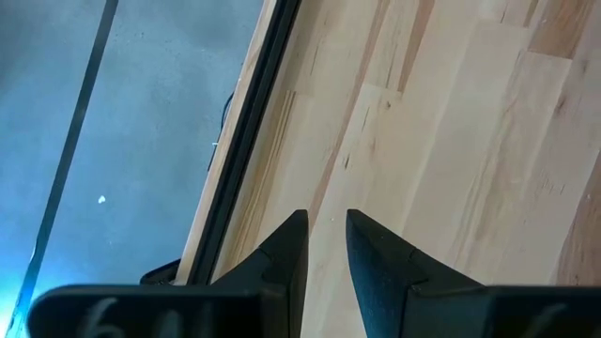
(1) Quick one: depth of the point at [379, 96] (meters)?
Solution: about 0.326m
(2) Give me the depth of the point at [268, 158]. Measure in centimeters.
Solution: about 35.5cm
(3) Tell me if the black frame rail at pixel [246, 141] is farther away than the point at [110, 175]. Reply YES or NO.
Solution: NO
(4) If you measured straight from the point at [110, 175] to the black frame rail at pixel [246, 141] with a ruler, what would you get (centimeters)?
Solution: about 146.9cm
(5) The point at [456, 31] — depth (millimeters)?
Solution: about 308mm
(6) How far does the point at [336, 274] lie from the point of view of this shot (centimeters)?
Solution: about 33.1cm
